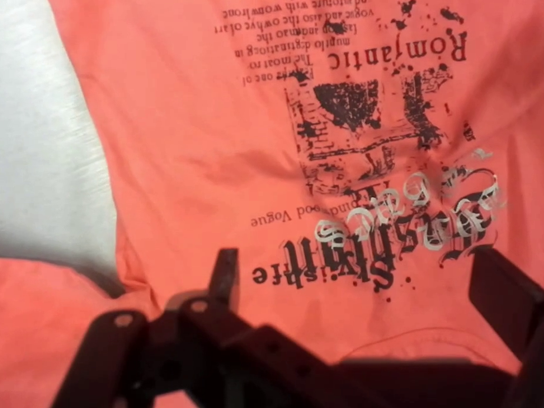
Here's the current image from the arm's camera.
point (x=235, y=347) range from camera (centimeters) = 9.2
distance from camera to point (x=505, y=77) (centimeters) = 31.9
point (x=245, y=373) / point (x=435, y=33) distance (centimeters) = 29.4
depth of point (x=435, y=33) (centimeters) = 30.8
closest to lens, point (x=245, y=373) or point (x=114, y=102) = point (x=245, y=373)
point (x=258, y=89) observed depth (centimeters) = 30.3
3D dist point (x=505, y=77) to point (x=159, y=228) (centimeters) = 27.8
